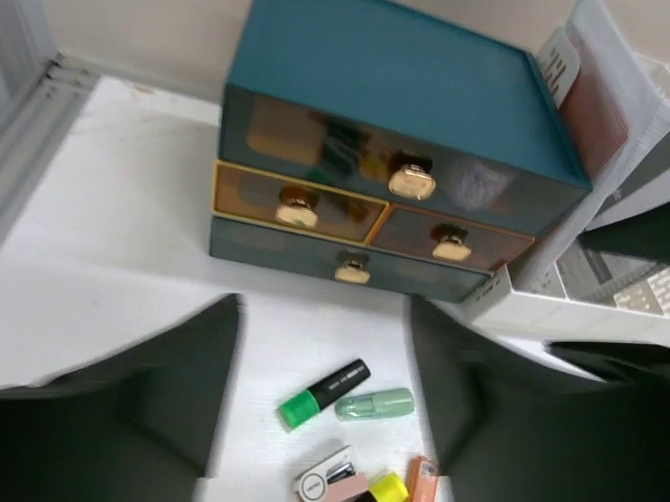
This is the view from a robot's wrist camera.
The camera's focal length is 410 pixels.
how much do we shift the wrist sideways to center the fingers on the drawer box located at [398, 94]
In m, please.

0.058 meters right

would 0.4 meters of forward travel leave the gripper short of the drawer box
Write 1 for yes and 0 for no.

0

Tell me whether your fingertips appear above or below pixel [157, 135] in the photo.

below

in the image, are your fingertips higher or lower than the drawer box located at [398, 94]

lower

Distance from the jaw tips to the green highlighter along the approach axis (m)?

0.071 meters

